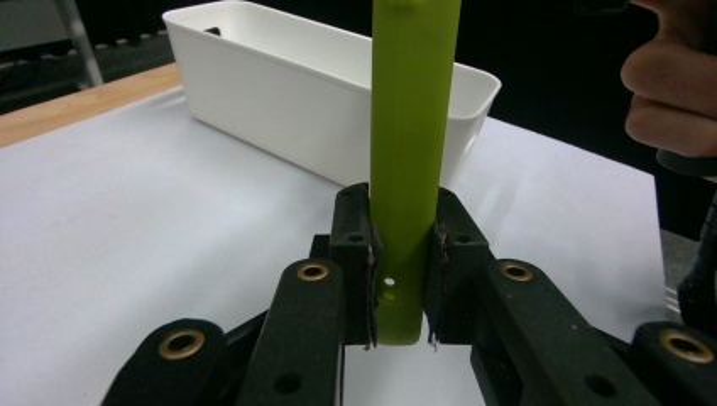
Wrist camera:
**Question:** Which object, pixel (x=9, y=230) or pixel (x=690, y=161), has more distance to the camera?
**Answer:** pixel (x=9, y=230)

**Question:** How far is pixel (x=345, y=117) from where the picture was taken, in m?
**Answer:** about 0.261 metres

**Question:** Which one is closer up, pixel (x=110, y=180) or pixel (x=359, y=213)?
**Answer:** pixel (x=359, y=213)

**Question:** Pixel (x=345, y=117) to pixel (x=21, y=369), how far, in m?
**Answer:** about 0.226 metres

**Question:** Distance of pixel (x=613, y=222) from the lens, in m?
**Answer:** about 0.324 metres

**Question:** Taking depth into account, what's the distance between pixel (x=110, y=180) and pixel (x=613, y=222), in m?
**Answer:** about 0.423 metres

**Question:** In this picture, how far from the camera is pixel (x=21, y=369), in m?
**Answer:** about 0.178 metres

